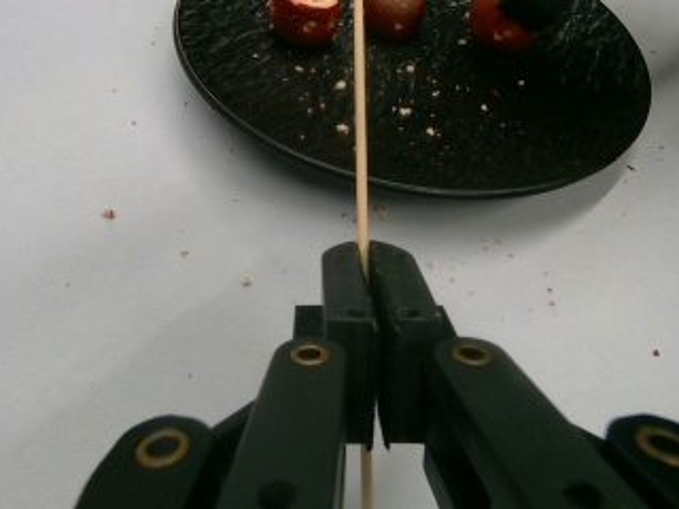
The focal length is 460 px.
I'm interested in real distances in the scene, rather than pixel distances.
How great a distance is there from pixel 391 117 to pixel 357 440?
0.461 feet

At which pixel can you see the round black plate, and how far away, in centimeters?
(501, 117), 19.5 centimeters

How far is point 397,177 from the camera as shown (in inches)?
6.06

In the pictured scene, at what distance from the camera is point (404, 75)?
20.7 cm

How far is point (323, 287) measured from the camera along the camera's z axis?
88 millimetres

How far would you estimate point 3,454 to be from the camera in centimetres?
11.4

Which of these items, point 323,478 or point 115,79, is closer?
point 323,478

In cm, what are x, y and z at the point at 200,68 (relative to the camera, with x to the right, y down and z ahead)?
(-5.3, -7.1, 17.2)

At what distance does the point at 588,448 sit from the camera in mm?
53

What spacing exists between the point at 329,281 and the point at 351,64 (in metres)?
0.15

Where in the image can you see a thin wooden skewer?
(359,126)

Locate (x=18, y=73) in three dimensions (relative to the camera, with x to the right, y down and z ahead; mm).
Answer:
(-141, -79, 193)

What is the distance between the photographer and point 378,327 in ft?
0.28

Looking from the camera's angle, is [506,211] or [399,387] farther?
[506,211]

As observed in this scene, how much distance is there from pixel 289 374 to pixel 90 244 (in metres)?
0.12

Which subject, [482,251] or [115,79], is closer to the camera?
[482,251]

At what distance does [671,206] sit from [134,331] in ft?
0.69

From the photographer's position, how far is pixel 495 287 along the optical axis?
0.525 feet

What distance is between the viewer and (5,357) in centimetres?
12.7
